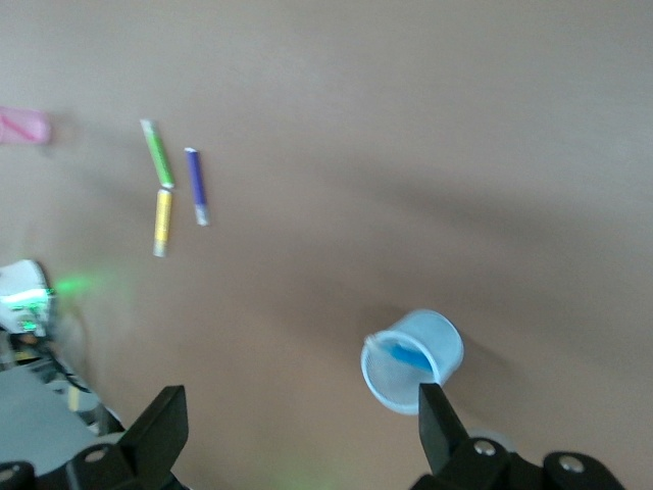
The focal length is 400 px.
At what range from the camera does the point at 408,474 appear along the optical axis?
0.552 meters

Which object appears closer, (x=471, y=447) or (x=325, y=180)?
(x=471, y=447)

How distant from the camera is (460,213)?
0.458 metres

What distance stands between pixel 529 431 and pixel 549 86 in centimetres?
38.0

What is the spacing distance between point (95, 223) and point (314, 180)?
0.617m

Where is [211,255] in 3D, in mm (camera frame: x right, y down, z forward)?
(-208, 16, 699)

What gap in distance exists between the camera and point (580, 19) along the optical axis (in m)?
0.371

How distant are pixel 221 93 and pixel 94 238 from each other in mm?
520

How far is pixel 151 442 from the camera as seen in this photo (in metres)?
0.119

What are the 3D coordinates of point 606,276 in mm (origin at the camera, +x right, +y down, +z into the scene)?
(278, 30, 391)

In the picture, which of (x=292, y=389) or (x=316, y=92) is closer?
(x=316, y=92)

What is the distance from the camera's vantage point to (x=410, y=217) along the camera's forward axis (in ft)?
1.614

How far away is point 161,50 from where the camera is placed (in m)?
0.689

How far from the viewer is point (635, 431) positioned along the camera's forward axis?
1.307 feet

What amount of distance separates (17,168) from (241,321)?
0.875m

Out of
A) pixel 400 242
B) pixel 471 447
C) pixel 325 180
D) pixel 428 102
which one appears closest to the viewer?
pixel 471 447

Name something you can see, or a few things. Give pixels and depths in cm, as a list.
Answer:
- blue marker (408, 357): 47.5 cm

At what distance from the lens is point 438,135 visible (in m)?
0.458
